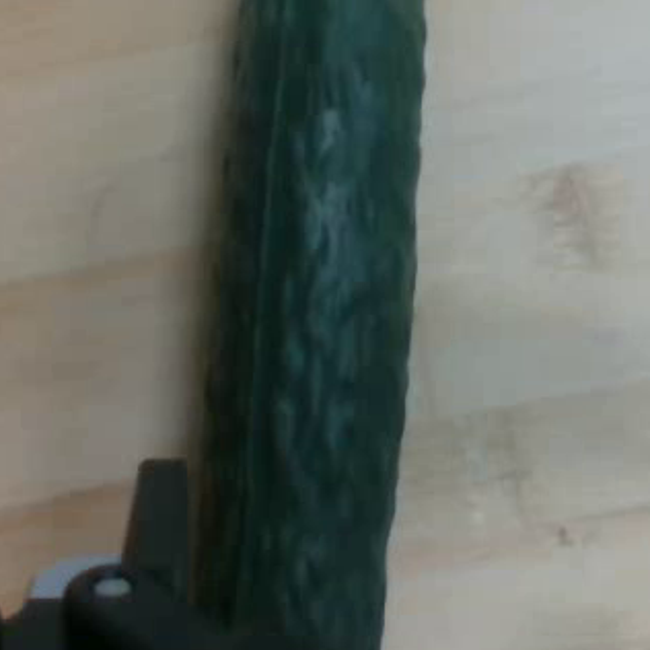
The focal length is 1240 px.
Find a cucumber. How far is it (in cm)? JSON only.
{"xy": [317, 251], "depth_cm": 22.7}
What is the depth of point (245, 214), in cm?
23.9
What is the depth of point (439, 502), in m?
0.251
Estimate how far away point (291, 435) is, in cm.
21.8
